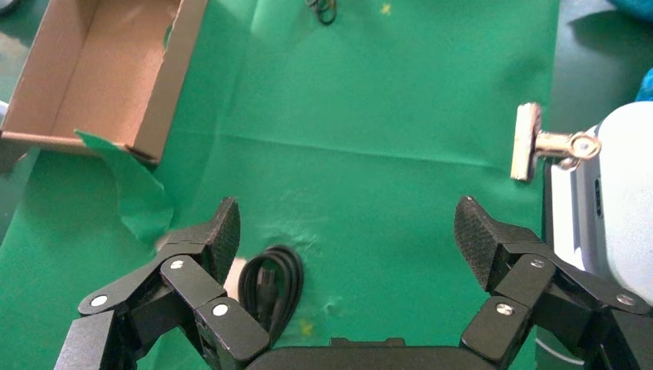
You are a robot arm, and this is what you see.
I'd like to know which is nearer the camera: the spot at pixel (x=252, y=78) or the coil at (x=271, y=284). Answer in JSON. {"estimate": "coil at (x=271, y=284)"}
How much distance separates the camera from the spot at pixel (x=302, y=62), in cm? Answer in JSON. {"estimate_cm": 38.1}
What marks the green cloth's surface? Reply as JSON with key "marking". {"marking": "fold creases"}
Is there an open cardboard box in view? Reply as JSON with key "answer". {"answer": "yes"}
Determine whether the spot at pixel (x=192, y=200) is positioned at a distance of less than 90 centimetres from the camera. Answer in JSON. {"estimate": true}
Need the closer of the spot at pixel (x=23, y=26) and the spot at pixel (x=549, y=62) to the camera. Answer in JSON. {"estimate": "spot at pixel (x=549, y=62)"}
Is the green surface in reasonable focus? Yes, reasonably sharp
